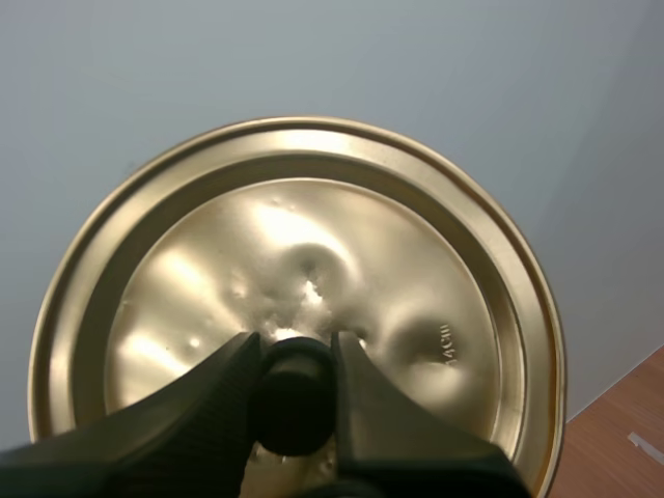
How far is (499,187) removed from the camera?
0.386 m

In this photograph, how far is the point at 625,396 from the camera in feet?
1.825

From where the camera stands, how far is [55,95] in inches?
10.26

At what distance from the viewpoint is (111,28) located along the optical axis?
25.9 cm

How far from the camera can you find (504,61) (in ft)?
1.136

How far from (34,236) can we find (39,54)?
0.386 feet

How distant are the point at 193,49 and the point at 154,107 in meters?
0.049

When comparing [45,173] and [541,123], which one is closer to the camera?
[45,173]

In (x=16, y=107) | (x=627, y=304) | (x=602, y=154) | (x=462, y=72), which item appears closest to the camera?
(x=16, y=107)

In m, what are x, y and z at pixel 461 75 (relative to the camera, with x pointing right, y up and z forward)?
(0.102, 0.143, 0.336)

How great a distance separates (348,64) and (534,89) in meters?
0.182

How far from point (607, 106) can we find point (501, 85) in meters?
0.136

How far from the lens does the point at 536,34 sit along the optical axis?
13.75 inches

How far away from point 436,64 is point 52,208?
0.305 m

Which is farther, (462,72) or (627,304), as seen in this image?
(627,304)

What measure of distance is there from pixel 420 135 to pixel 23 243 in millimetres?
305

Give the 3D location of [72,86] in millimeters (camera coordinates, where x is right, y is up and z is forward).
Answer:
(-175, 105, 262)

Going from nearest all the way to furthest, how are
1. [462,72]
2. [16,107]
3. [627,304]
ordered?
[16,107]
[462,72]
[627,304]

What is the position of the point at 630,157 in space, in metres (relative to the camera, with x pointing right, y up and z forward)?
(0.318, 0.097, 0.436)

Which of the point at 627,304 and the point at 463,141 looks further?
the point at 627,304

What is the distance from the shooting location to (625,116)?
0.414 metres

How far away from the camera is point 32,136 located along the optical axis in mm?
263

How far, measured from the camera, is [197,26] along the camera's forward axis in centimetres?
27.4
